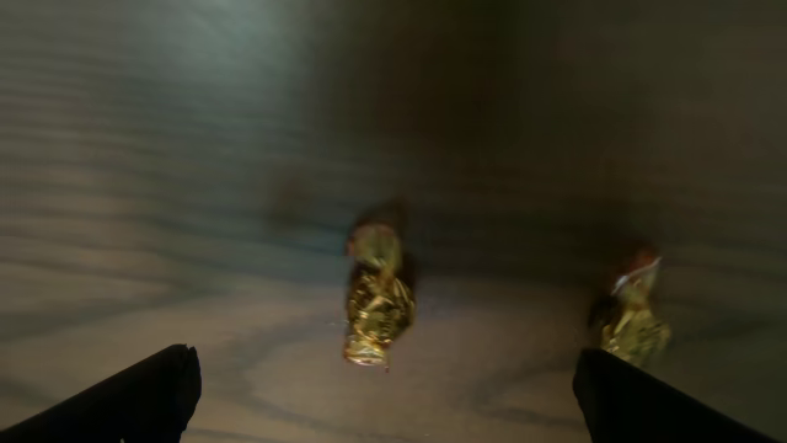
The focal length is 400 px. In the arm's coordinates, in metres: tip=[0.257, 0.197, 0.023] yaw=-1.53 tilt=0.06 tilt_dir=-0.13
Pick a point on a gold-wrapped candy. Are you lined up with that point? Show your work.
Gold-wrapped candy: pixel (381, 302)
Spot straight below the gripper: (393, 276)
Gap right in the picture ~ -0.003 m
Gap up in the picture ~ -0.008 m
Picture right, in the arm's axes = (cos(yaw), sin(yaw)) = (cos(-1.53), sin(-1.53)) = (0.041, -0.999)
Picture up, in the arm's axes = (-sin(yaw), cos(yaw)) = (0.999, 0.041)
Move = gap right * picture right + gap up * picture up = -0.003 * (0.041, -0.999) + (-0.008) * (0.999, 0.041) = (-0.008, 0.003) m
Goal = tip + move = (0.257, 0.197) + (-0.008, 0.003) = (0.249, 0.200) m
Distance to move = sqrt((-0.008)**2 + 0.003**2) = 0.009 m
Lined up (within 0.02 m)? 0.009 < 0.02, so yes
